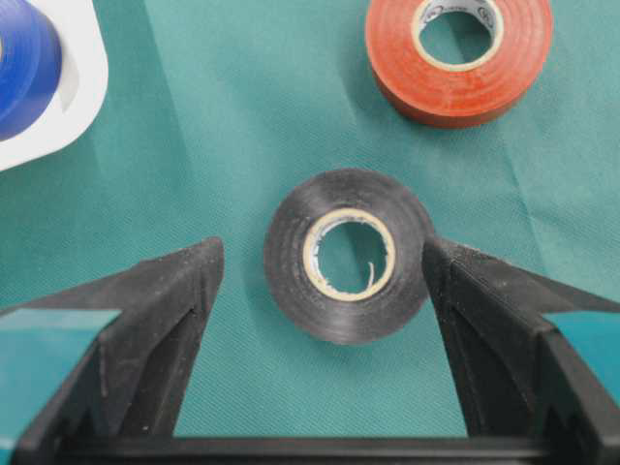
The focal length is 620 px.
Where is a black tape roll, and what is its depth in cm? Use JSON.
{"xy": [291, 262], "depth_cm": 24.8}
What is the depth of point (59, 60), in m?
0.29
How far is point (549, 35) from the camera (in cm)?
24.3
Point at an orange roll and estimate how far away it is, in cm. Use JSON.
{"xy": [387, 57], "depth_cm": 25.1}
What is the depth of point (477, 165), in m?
0.26
